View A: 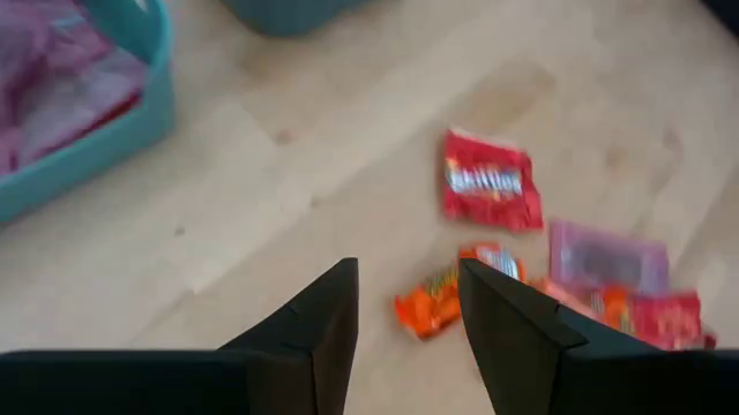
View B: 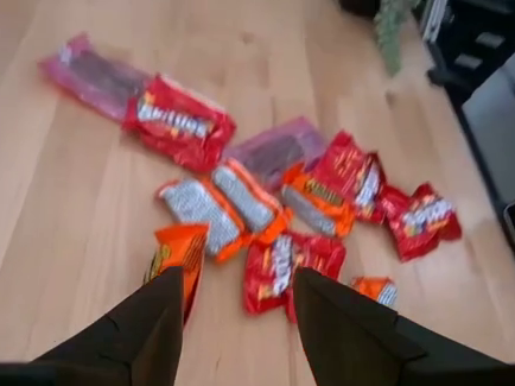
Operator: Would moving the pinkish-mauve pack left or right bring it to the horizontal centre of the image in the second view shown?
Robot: right
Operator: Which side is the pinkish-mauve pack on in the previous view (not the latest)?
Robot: right
